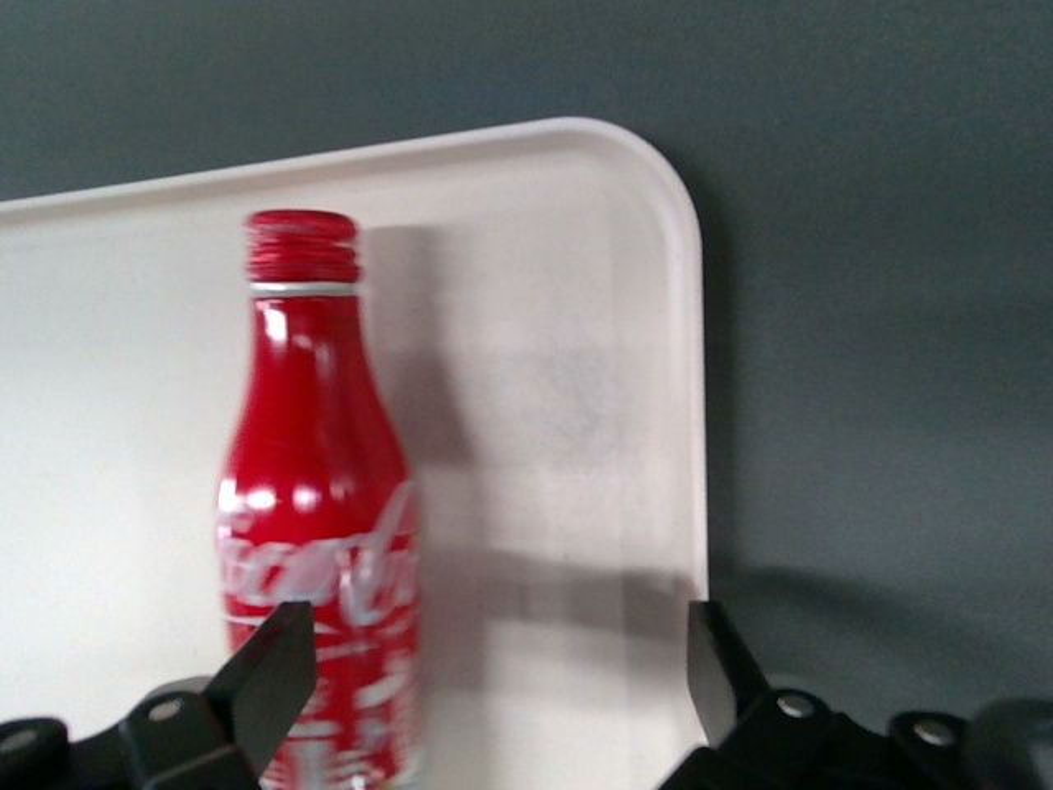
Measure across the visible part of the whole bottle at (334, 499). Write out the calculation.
Real size ~ 5.0 cm
Edge pixels: (218, 502), (416, 498)
Size in pixels = sqrt((416 - 218)**2 + (502 - 498)**2) = 198 px
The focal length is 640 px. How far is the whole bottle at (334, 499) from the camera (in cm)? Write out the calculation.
Distance from the camera = focal length * real size / size in pixels = 640 * 5.0 / 198 = 16.2 cm
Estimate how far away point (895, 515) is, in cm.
15.8
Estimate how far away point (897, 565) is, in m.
0.159
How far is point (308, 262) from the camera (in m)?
0.160
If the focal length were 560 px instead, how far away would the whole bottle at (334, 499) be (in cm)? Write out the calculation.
Distance from the camera = focal length * real size / size in pixels = 560 * 5.0 / 198 = 14.1 cm
